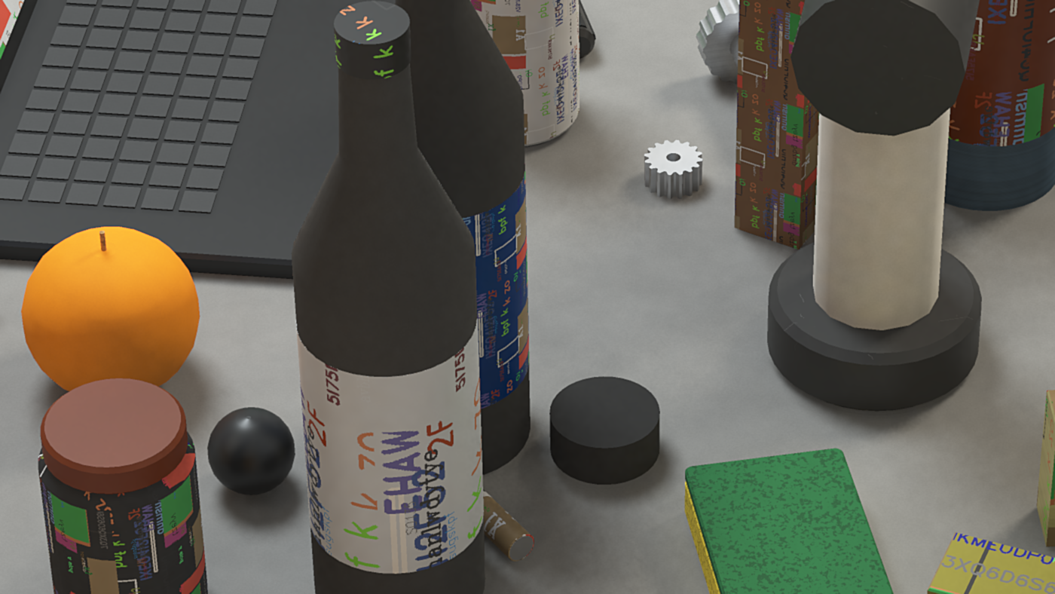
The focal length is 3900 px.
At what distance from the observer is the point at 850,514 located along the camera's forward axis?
5.637 ft

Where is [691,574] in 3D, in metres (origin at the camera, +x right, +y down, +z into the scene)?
(0.073, 0.123, 1.728)

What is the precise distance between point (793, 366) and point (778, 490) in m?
0.101

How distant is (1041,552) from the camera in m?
1.735

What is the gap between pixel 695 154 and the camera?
1945mm

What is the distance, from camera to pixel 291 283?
1.895 metres

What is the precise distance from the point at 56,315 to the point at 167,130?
0.699ft

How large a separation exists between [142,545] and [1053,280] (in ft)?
1.615

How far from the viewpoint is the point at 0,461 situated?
1.795m

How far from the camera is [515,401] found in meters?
1.772

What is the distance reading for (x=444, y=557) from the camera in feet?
5.501

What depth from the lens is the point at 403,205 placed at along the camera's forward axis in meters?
1.573

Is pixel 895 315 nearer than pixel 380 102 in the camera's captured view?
No

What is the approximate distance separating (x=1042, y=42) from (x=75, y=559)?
21.32 inches

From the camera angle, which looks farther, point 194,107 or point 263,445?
point 194,107

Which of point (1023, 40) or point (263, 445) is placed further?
point (1023, 40)

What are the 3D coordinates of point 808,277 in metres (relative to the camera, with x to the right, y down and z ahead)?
(0.133, -0.009, 1.836)
